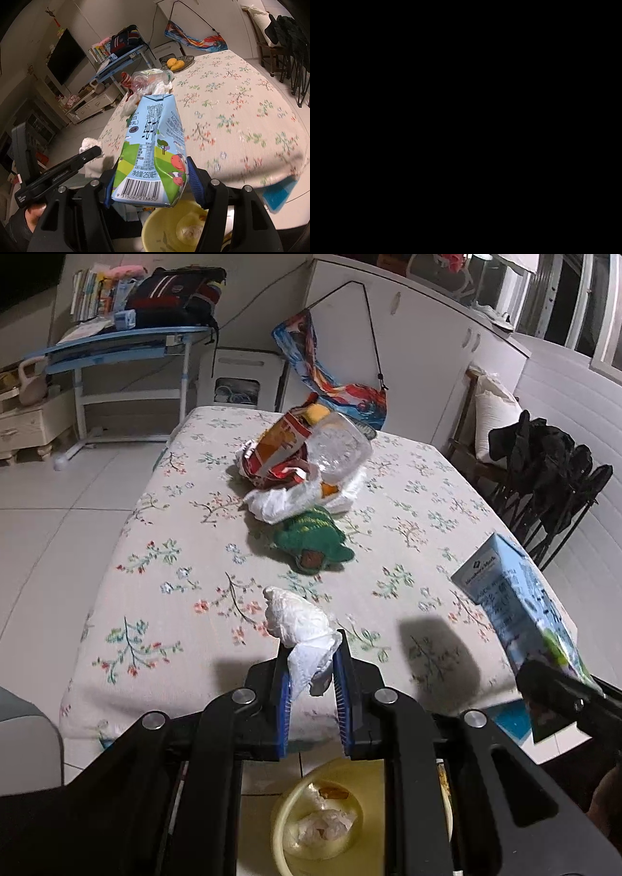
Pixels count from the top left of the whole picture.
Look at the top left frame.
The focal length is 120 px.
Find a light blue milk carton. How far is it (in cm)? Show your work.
Location: (153, 135)
Edge pixels: (123, 143), (186, 157)
Size in pixels = sqrt((186 - 123)**2 + (157 - 143)**2) = 65 px
Real size ~ 5.9 cm
Depth = focal length * real size / size in pixels = 120 * 5.9 / 65 = 10.9 cm
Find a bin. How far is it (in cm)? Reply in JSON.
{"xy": [168, 229], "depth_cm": 34.7}
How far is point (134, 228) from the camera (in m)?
0.325
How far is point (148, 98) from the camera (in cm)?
14.1
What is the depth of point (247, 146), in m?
0.123
